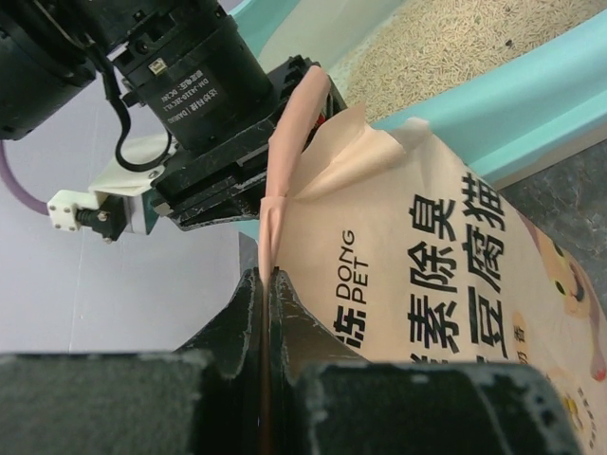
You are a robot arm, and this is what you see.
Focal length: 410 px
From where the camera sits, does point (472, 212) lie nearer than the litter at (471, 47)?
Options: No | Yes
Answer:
Yes
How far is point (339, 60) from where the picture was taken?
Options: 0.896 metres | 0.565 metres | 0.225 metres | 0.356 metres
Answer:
0.565 metres
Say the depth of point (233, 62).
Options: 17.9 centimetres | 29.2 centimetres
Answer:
17.9 centimetres
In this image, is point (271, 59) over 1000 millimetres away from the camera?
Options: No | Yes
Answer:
No
